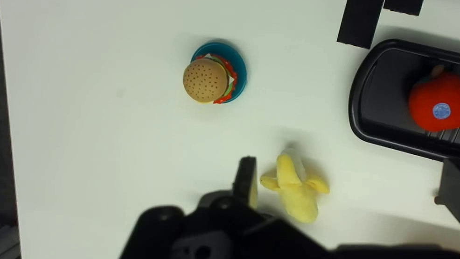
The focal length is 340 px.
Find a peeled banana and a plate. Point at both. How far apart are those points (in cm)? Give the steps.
Peeled banana: pixel (298, 193), depth: about 53.2 cm
Plate: pixel (240, 72), depth: about 55.4 cm
Difference in the image plane: about 21.2 cm
Depth difference = 55.4 - 53.2 = 2.2 cm
Total distance = sqrt(difference in the image plane^2 + depth difference^2) = sqrt(21.2^2 + 2.2^2) = 21.3 cm
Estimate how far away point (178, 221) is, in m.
0.107
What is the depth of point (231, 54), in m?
0.548
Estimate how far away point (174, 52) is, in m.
0.582
